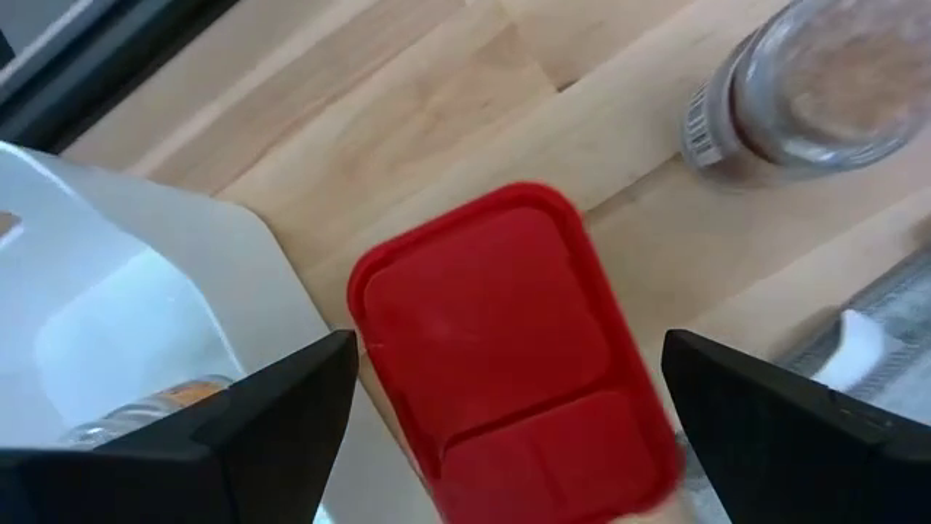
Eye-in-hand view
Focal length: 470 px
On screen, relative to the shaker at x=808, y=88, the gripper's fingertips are lower.
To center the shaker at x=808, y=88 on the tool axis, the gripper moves 5.9 cm right and 5.7 cm up.
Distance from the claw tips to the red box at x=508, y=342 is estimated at 2.4 cm.
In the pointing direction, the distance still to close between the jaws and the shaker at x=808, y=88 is 0.6 cm.
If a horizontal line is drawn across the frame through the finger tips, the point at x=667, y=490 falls below it.
